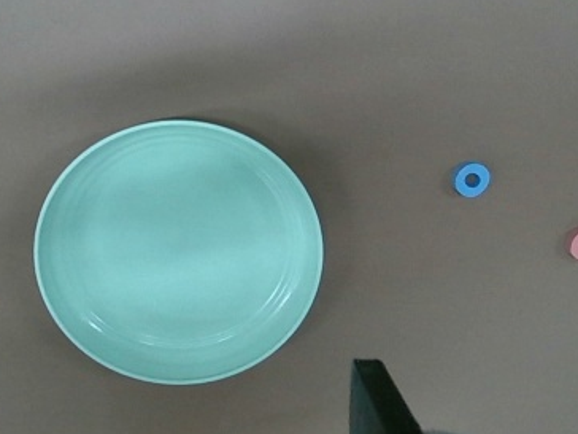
Q: What distance along the pointing axis separates the jaws from the blue plate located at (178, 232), in inches?
A: 10.8 in.
